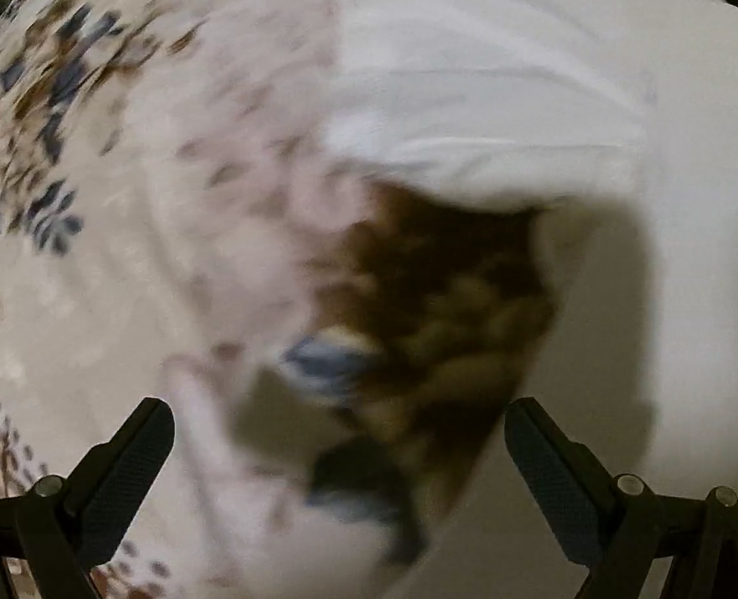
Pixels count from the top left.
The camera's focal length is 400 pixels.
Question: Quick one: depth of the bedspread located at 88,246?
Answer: 185 mm.

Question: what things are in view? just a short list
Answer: floral fabric, plain white material, gripper fingers

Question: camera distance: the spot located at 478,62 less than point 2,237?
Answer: Yes.

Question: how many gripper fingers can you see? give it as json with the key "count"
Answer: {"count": 2}

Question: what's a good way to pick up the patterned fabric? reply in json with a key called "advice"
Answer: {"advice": "pinch a loose fold gently between the fingers and lift slowly so it doesn't snag"}

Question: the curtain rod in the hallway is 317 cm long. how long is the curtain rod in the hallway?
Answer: the curtain rod in the hallway is 317 cm long.

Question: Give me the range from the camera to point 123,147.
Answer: 190 mm.

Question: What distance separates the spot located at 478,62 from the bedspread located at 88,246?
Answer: 232 mm.

